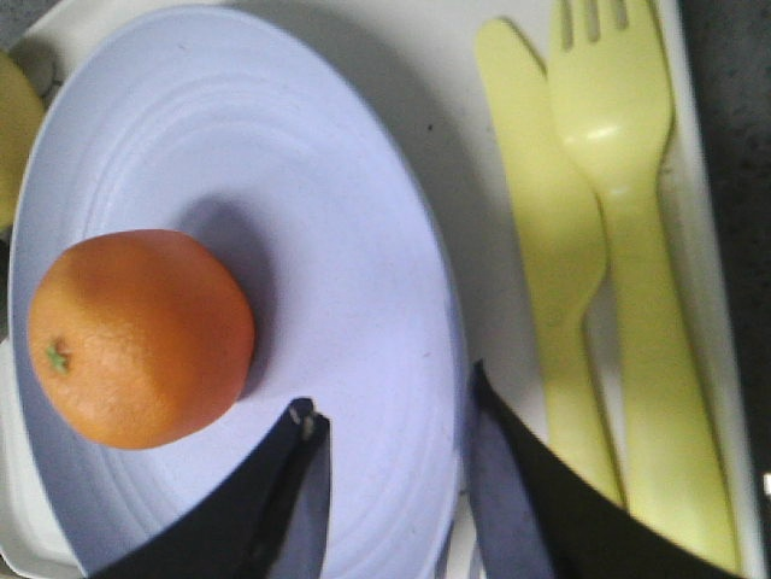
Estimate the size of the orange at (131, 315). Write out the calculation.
Physical size ~ 6.6 cm
Endpoints: (97, 237), (185, 435)
Apparent size = sqrt((185 - 97)**2 + (435 - 237)**2) = 217 px
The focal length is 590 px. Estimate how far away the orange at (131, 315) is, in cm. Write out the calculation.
Depth = focal length * physical size / apparent size = 590 * 6.6 / 217 = 17.9 cm
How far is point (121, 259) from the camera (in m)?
0.173
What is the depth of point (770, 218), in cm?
12.6
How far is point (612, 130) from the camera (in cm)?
13.2
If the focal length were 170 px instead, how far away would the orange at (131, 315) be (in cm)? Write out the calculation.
Depth = focal length * physical size / apparent size = 170 * 6.6 / 217 = 5.2 cm
